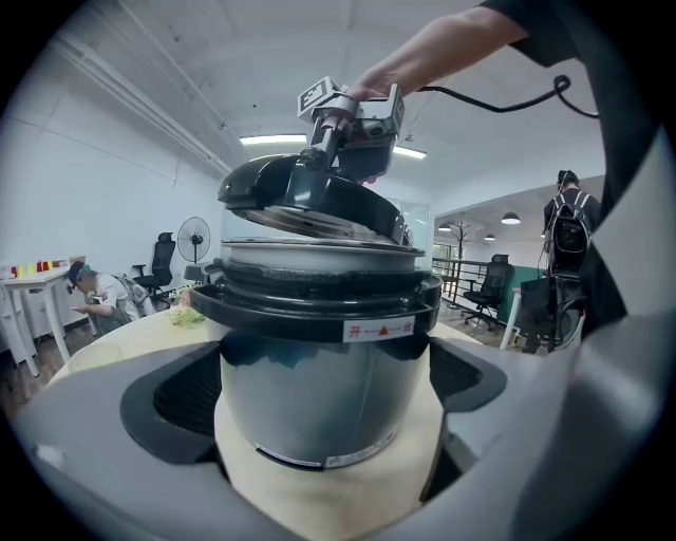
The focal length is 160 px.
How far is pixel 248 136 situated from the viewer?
218.0 centimetres

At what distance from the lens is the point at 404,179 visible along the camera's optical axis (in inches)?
148.96

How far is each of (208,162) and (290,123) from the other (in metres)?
1.954

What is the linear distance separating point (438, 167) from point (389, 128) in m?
5.338

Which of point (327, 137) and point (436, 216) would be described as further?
point (436, 216)

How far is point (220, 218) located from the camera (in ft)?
11.617

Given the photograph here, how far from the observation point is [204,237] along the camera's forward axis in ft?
8.217

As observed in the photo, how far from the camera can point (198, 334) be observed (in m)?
0.310

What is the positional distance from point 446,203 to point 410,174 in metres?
1.264

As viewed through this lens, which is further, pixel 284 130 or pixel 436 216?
pixel 436 216

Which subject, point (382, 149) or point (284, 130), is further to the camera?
point (284, 130)

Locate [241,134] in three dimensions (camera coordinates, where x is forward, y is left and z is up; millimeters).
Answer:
(2775, 2195, 3171)

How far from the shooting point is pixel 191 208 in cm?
257.2

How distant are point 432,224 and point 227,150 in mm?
5861

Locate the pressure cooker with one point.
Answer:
[316,370]

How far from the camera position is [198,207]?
2.748 m

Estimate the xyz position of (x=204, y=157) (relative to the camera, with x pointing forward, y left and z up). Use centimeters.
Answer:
(230.9, 265.5, 226.5)

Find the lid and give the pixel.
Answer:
(312, 201)

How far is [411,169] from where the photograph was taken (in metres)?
3.736
